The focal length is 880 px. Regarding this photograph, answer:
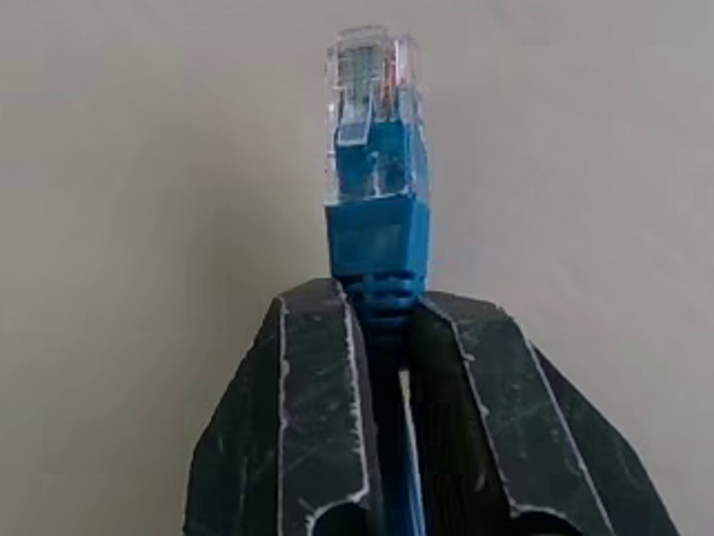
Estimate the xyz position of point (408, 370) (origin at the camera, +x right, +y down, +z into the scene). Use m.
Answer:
(0.006, 0.013, 0.109)

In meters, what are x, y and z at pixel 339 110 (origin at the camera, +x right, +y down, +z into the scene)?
(-0.002, -0.020, 0.111)

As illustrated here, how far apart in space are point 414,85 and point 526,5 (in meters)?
0.025

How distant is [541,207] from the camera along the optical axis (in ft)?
0.372

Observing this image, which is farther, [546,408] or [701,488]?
[701,488]

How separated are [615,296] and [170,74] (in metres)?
0.067

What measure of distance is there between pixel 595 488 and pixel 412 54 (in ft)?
0.217

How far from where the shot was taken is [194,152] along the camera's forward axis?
11.8 centimetres

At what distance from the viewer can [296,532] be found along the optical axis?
61mm

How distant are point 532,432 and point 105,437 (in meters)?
0.057

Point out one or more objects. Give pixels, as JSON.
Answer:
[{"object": "light-blue cable", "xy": [379, 205]}]

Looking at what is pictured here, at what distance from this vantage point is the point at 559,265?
11.0 centimetres

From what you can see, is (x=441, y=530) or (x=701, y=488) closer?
(x=441, y=530)

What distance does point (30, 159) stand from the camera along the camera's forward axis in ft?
0.402

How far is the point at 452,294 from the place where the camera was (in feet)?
0.354

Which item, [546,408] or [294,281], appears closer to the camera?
[546,408]

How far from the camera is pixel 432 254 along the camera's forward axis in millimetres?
109

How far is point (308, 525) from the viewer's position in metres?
0.061
